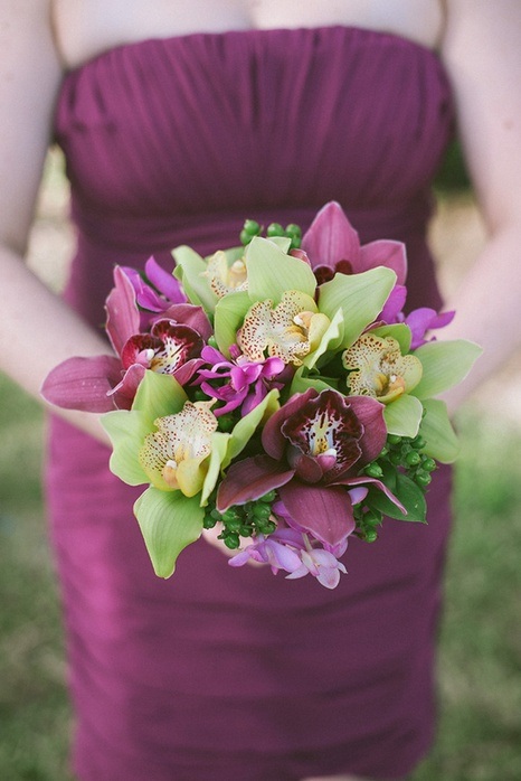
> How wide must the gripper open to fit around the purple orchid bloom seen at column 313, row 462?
Close to 11.3cm.
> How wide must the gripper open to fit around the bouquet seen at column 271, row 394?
Around 25.1cm across.
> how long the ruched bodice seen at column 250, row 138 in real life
It's about 31.0cm long.
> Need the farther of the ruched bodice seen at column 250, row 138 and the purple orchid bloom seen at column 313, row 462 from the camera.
The ruched bodice sits farther back.
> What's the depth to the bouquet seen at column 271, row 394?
Its depth is about 81.8cm.
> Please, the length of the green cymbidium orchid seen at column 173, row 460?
That's around 11.0cm.
